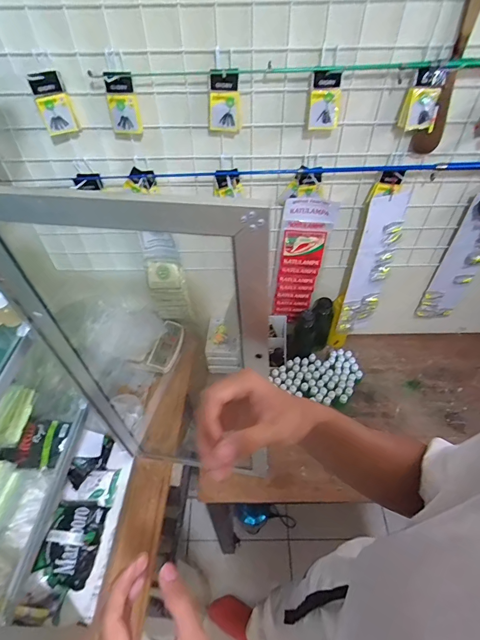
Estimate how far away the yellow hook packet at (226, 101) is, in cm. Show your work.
Edges: (225, 70), (225, 133)
Actual span ≈ 11.1 cm
Apparent span = 133 − 70 = 63 px
Focal length ≈ 360 px
Depth = focal length × actual span / apparent span = 360 × 11.1 / 63 = 63.4 cm
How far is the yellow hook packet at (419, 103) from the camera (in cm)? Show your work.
Edges: (431, 66), (412, 131)
Actual span ≈ 11.9 cm
Apparent span = √((431 − 412)² + (131 − 66)²) = 68 px
Depth = focal length × actual span / apparent span = 360 × 11.9 / 68 = 63.0 cm
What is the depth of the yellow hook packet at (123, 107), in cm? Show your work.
Edges: (115, 72), (129, 135)
Actual span ≈ 11.6 cm
Apparent span = √((129 − 115)² + (135 − 72)²) = 65 px
Depth = focal length × actual span / apparent span = 360 × 11.6 / 65 = 64.2 cm
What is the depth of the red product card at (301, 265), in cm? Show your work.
Edges: (314, 197), (279, 315)
Actual span ≈ 31.1 cm
Apparent span = √((314 − 279)² + (315 − 197)²) = 123 px
Depth = focal length × actual span / apparent span = 360 × 31.1 / 123 = 91.0 cm
